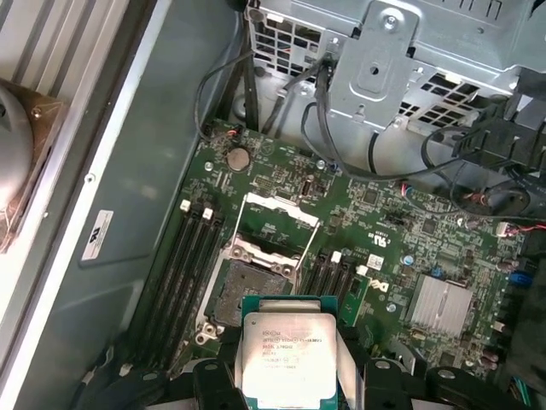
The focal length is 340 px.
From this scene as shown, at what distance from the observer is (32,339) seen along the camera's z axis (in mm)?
152

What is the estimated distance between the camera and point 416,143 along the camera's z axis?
320 mm

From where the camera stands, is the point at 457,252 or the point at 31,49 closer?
the point at 457,252

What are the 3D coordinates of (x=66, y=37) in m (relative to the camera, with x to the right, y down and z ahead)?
(-0.207, -0.173, 0.338)

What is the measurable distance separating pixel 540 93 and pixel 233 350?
25.5 centimetres

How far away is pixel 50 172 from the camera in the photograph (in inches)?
13.00

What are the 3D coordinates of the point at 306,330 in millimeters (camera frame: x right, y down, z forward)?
(16, 54, 151)

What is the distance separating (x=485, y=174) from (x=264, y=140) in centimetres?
19.8

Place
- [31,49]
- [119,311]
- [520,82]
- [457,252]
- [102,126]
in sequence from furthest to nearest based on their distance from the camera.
1. [31,49]
2. [457,252]
3. [119,311]
4. [520,82]
5. [102,126]

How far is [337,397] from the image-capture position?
0.493 ft

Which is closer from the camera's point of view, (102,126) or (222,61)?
(102,126)

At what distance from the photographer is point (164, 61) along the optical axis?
0.652 ft

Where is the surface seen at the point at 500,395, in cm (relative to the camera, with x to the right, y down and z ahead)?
(6.6, 5.4, 9.7)

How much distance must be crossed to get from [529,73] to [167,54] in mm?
236

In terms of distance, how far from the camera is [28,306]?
0.499 feet

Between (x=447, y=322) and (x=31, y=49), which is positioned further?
(x=31, y=49)

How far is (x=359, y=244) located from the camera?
0.985 ft

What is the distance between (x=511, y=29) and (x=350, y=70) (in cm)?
11.3

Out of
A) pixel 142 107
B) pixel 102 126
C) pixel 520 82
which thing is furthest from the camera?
pixel 520 82

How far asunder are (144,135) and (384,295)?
233mm

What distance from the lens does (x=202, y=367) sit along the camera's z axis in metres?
0.109

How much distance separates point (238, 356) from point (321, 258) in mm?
165

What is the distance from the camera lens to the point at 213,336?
11.48 inches
